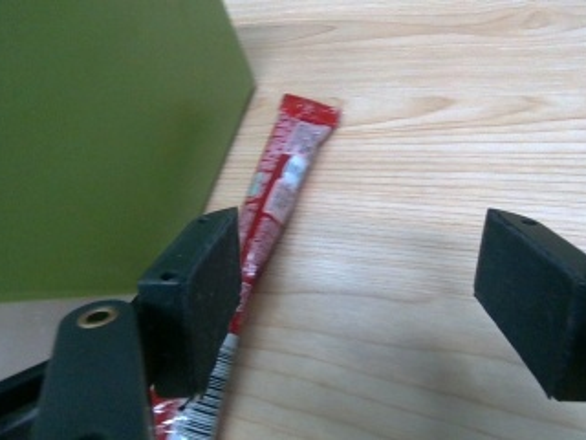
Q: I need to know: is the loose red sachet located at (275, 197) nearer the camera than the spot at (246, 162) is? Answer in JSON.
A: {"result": true}
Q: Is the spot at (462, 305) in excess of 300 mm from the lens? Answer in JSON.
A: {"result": false}
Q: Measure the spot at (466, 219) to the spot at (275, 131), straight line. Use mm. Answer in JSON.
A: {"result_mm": 85}
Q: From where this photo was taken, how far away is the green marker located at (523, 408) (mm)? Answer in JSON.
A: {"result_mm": null}
